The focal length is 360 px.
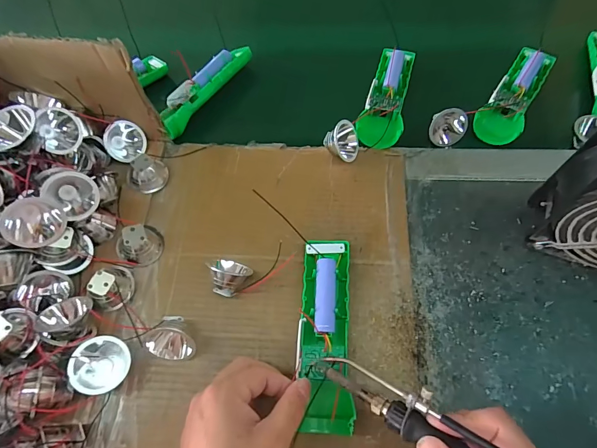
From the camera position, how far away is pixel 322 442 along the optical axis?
0.952ft

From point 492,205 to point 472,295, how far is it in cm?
9.6

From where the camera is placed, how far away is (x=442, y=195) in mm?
377

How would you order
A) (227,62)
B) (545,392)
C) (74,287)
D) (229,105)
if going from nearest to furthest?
(545,392), (74,287), (227,62), (229,105)

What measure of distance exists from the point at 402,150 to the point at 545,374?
24.9 cm

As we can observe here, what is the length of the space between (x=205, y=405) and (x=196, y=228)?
186mm

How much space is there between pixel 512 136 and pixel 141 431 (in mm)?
451

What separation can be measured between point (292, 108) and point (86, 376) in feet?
2.507

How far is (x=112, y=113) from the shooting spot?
375 mm

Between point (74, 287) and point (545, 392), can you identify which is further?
point (74, 287)

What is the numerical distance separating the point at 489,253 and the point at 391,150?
0.146 m

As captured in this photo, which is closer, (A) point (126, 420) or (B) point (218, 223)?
(A) point (126, 420)

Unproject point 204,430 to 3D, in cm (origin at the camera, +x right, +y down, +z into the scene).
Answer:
(-5.9, 13.0, 22.9)

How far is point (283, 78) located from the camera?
2.922 feet

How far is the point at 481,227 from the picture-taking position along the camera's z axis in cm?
36.0

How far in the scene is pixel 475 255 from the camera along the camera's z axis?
0.351 m

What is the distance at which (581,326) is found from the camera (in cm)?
31.6

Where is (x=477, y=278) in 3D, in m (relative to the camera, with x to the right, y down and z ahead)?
(0.172, 0.052, 0.343)

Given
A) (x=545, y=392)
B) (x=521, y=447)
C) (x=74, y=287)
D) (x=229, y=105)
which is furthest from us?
(x=229, y=105)

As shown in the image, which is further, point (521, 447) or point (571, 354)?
point (571, 354)

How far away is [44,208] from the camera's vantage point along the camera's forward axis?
1.051 feet

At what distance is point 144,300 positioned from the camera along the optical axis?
35.1cm

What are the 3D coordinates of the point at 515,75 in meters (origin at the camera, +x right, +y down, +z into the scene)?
(0.243, -0.166, 0.398)
